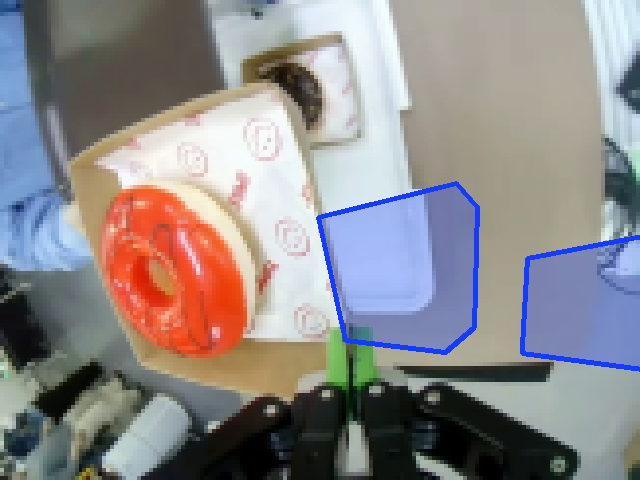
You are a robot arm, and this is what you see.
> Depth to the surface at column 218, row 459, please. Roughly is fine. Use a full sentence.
The surface at column 218, row 459 is at a depth of 79 mm.
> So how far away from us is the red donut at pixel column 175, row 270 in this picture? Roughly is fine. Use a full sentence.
As far as I can tell, the red donut at pixel column 175, row 270 is 140 mm from the camera.
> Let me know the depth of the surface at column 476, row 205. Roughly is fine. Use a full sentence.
The scene depth at the surface at column 476, row 205 is 439 mm.
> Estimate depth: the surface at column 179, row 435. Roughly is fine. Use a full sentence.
The surface at column 179, row 435 sits 2599 mm from the camera.
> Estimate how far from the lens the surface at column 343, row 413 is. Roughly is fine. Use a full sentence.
The surface at column 343, row 413 sits 96 mm from the camera.
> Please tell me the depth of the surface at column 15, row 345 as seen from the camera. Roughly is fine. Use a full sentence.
The surface at column 15, row 345 has a depth from the camera of 3206 mm.
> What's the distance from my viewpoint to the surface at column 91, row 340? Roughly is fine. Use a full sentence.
From the lens, the surface at column 91, row 340 is about 2930 mm away.
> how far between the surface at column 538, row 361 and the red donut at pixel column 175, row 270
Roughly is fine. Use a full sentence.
As the crow flies, the surface at column 538, row 361 to the red donut at pixel column 175, row 270 is 578 mm.
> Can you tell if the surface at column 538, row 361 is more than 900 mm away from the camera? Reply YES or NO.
NO.
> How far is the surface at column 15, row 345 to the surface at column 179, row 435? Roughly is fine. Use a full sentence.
In the real scene, the surface at column 15, row 345 and the surface at column 179, row 435 are separated by 2664 mm, point to point.
